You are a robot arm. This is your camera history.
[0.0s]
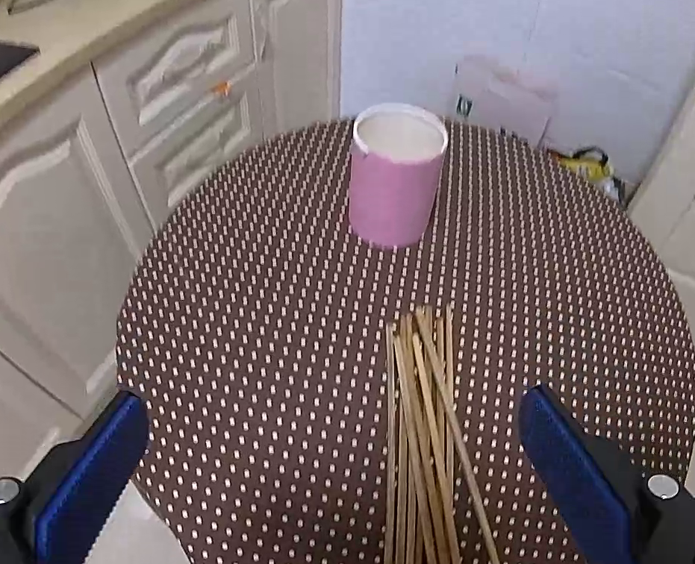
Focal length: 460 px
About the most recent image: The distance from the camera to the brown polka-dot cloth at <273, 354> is 0.365 meters.
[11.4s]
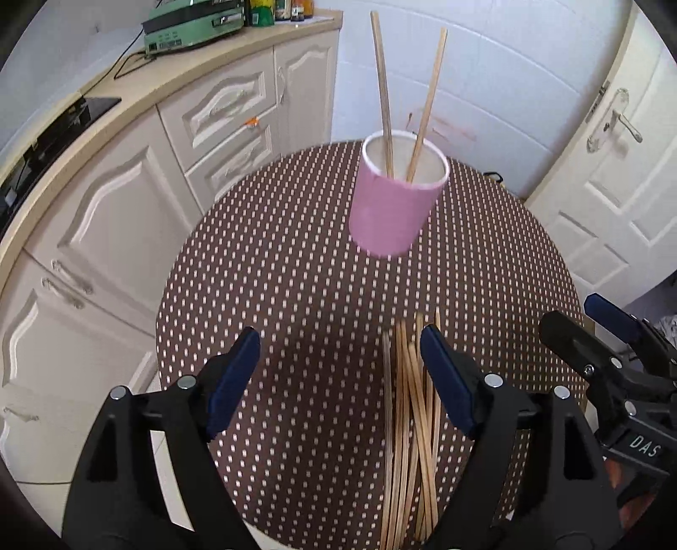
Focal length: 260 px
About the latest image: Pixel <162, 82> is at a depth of 0.344 meters.
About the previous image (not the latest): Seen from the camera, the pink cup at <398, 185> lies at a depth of 0.367 meters.
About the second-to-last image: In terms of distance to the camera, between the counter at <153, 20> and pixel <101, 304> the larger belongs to pixel <101, 304>.
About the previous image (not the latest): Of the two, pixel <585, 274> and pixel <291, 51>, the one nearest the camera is pixel <585, 274>.
